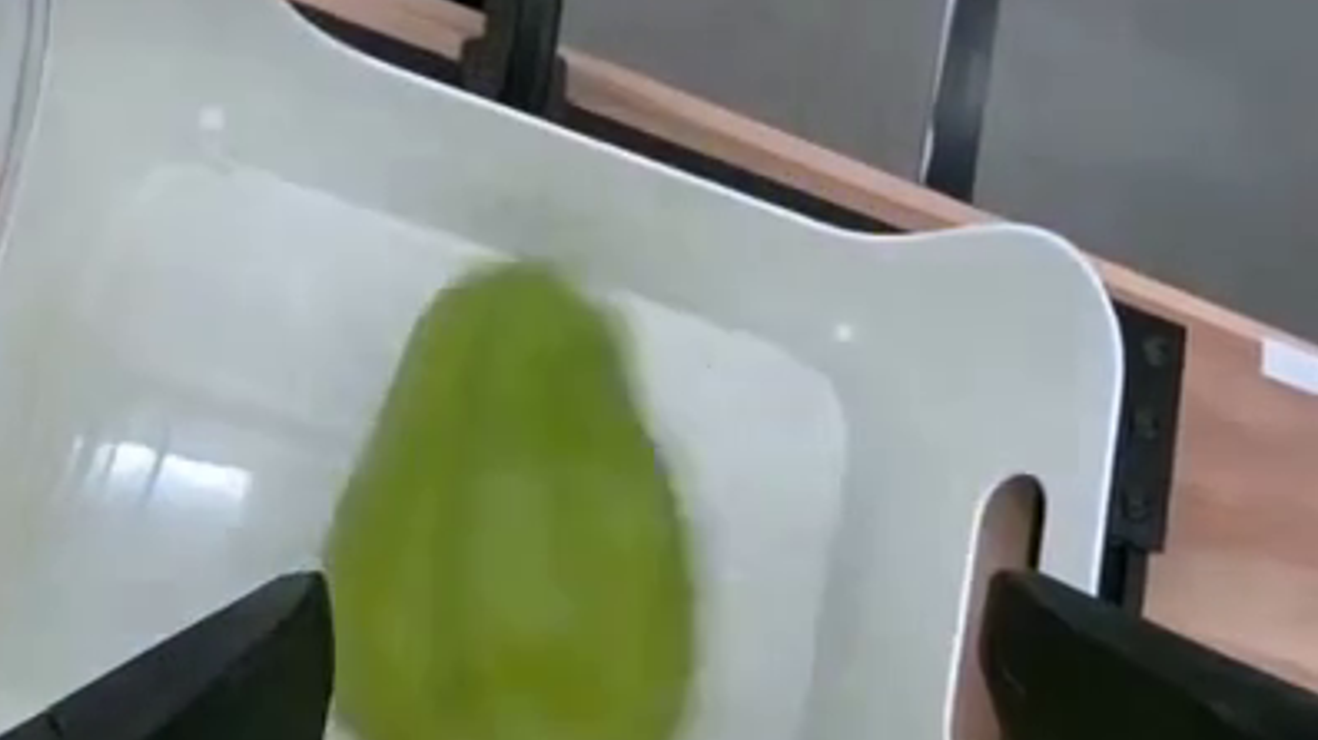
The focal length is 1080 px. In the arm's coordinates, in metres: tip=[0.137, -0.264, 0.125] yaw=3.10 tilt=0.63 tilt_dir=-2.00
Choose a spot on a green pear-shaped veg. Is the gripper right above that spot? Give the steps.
Green pear-shaped veg: pixel (506, 539)
Spot straight below the gripper: (505, 647)
Offset right in the picture ~ 0.000 m
Offset up in the picture ~ 0.017 m
Picture right, in the arm's axes = (cos(yaw), sin(yaw)) = (cos(3.10), sin(3.10)) = (-0.999, 0.042)
Picture up, in the arm's axes = (-sin(yaw), cos(yaw)) = (-0.042, -0.999)
Move = offset right * picture right + offset up * picture up = 0.000 * (-0.999, 0.042) + 0.017 * (-0.042, -0.999) = (-0.001, -0.017) m
Goal = tip + move = (0.137, -0.264) + (-0.001, -0.017) = (0.136, -0.281) m
Distance to move = sqrt((-0.001)**2 + (-0.017)**2) = 0.017 m
Lined up (within 0.02 m)? 0.017 < 0.02, so yes
